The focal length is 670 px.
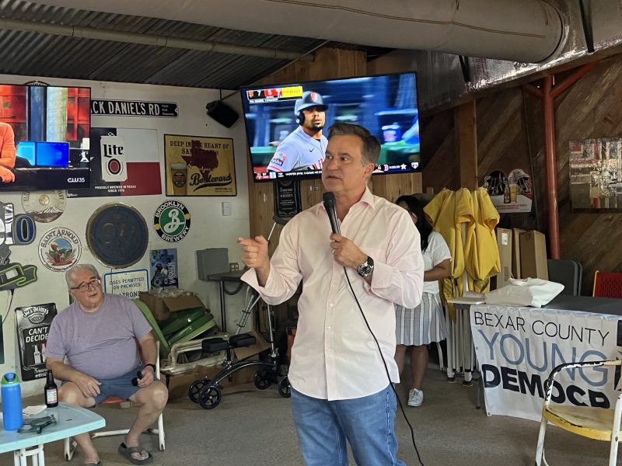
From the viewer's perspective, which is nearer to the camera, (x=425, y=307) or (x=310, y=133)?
(x=425, y=307)

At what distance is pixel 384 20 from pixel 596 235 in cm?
280

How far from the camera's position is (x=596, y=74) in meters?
5.48

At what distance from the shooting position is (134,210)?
6.62m

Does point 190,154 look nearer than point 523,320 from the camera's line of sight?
No

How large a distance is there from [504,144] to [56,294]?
4.38 metres

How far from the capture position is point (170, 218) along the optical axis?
685 cm

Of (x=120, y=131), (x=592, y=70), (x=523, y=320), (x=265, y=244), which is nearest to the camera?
(x=265, y=244)

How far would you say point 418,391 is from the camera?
491 cm

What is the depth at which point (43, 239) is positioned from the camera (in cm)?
608

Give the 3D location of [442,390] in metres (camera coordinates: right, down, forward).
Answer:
(1.04, 1.24, 5.30)

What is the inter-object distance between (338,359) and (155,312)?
4.41 m

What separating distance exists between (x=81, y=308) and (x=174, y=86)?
330 centimetres

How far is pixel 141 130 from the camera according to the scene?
21.8 ft

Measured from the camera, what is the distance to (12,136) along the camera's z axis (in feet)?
17.7

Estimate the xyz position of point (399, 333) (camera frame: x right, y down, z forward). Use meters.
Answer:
(0.64, 0.73, 4.93)

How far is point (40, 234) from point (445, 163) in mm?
4087

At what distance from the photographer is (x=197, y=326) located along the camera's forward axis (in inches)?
246

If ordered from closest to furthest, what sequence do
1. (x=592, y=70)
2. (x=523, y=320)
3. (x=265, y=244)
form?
(x=265, y=244) < (x=523, y=320) < (x=592, y=70)

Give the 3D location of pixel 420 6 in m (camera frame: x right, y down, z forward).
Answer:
(0.66, -1.36, 4.05)

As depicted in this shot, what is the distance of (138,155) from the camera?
21.8ft

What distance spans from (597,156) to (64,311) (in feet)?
13.9

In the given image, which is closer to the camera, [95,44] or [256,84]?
[95,44]
